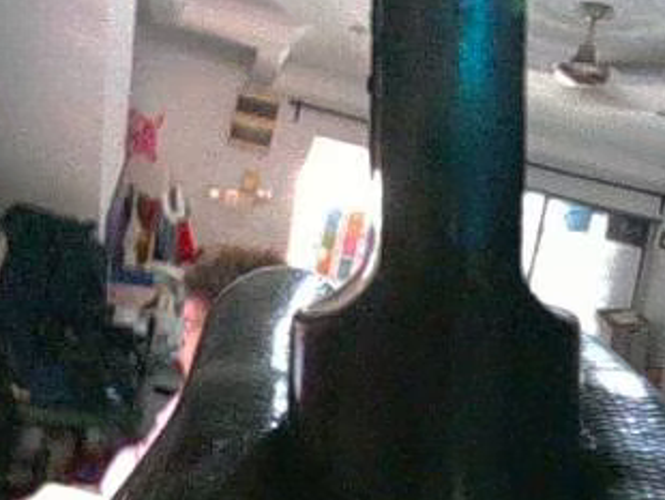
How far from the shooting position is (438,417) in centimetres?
6.0

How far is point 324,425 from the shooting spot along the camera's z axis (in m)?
0.06

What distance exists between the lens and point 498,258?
6.0 cm

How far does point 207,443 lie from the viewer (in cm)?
6.5

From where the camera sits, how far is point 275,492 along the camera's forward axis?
0.203 ft

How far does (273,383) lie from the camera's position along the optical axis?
71 mm

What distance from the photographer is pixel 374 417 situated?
0.200ft

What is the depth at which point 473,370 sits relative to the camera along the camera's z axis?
6.0 cm

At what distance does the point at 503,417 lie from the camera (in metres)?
0.06
